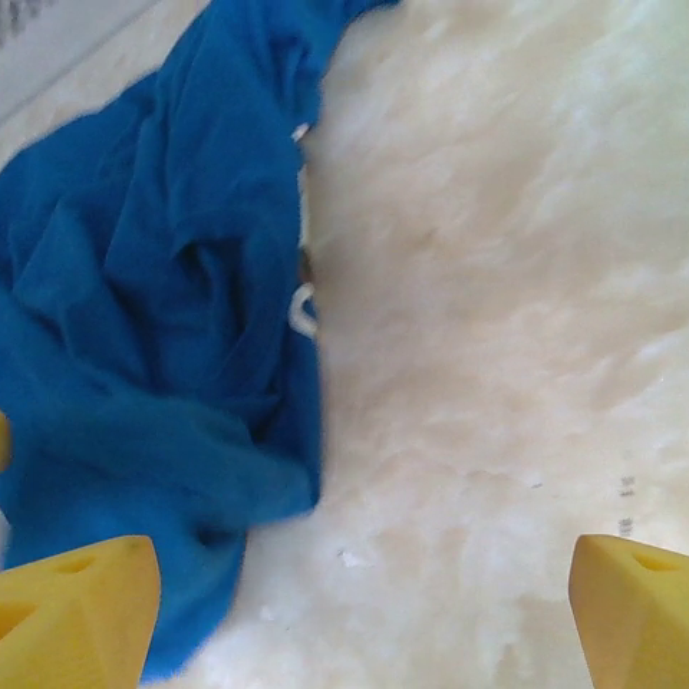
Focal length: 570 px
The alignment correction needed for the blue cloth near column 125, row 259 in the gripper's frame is 145 mm left and 28 mm down.
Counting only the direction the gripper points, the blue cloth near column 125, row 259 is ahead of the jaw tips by 271 mm.
